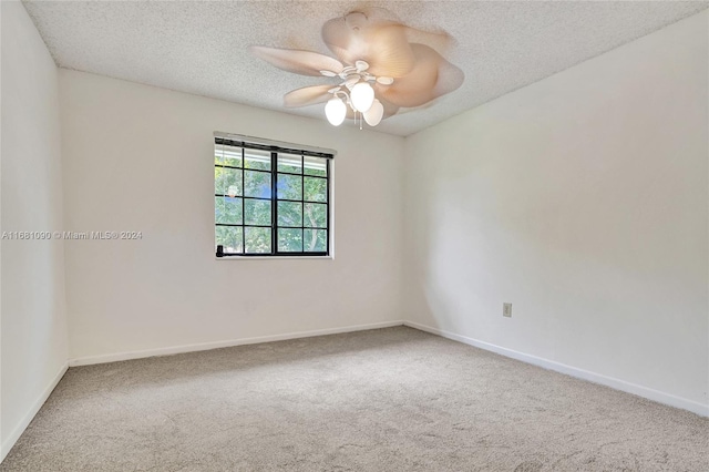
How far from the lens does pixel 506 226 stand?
11.1 ft

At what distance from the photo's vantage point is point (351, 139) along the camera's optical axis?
4336mm

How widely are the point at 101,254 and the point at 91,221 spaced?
28cm

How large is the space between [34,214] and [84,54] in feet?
4.15

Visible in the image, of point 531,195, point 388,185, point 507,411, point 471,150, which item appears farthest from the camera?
point 388,185

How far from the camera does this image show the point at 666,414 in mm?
2158

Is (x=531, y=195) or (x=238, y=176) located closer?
(x=531, y=195)

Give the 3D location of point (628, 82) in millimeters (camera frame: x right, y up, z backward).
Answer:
(1864, 1043, -2520)

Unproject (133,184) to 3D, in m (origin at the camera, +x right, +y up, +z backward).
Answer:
(-1.89, 0.44, -3.17)

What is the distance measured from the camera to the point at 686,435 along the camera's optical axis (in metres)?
1.92

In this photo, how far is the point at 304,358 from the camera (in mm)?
3238

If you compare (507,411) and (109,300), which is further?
(109,300)

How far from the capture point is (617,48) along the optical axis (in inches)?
101

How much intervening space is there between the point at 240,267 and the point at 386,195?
1.95 m

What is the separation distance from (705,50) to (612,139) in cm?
64

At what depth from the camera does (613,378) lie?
102 inches

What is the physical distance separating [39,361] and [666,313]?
12.8 ft

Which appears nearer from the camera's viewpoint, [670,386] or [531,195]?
[670,386]

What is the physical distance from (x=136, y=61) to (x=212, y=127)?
83cm

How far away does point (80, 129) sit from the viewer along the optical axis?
299 cm

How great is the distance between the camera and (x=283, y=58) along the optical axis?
218 cm

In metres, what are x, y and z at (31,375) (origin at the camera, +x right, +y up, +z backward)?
(-1.83, -0.79, -2.10)

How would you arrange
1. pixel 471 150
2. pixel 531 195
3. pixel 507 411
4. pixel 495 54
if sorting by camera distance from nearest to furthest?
pixel 507 411
pixel 495 54
pixel 531 195
pixel 471 150
